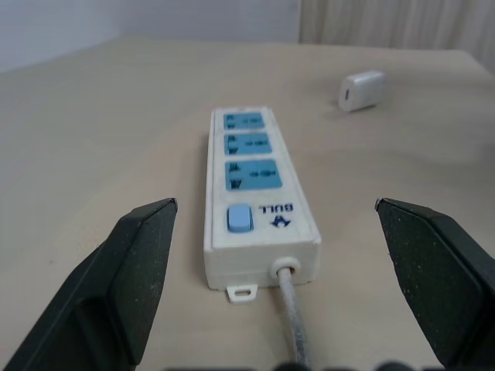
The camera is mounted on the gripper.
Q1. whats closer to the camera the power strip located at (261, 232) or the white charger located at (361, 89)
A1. power strip

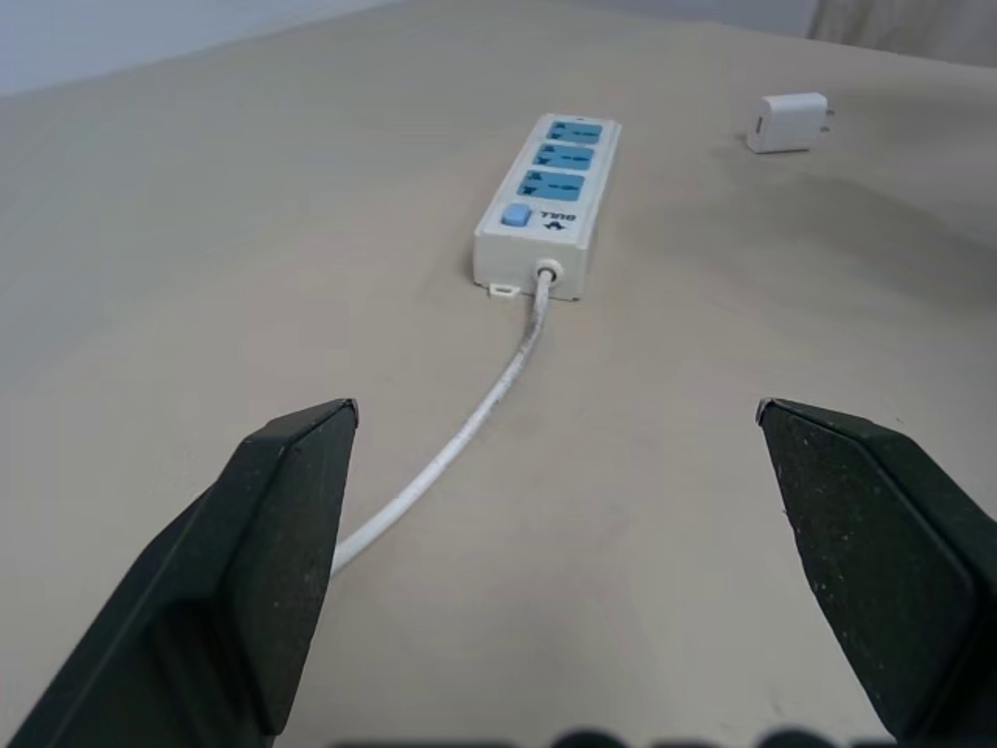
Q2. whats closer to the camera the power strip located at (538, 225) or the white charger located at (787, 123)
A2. power strip

